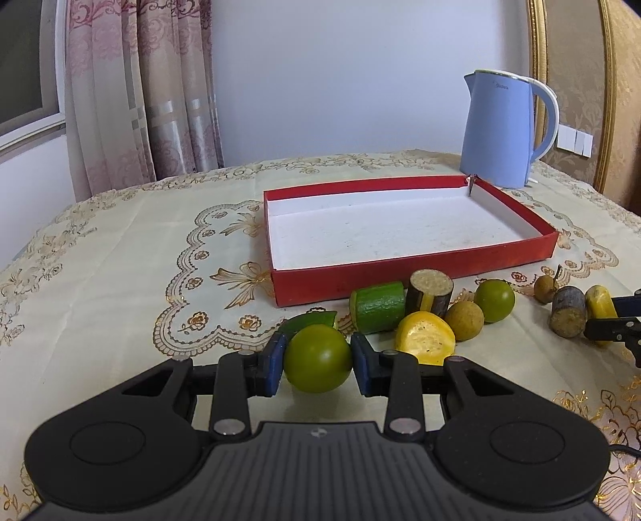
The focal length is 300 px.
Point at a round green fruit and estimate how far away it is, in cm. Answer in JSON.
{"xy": [317, 358], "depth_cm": 12.7}
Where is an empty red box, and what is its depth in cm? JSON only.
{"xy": [413, 267], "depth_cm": 23.3}
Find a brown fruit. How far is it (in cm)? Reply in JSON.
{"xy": [464, 320], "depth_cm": 18.9}
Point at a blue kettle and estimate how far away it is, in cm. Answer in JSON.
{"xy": [503, 130], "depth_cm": 44.4}
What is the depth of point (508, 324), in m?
0.206
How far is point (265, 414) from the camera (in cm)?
15.8
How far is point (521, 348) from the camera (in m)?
0.183
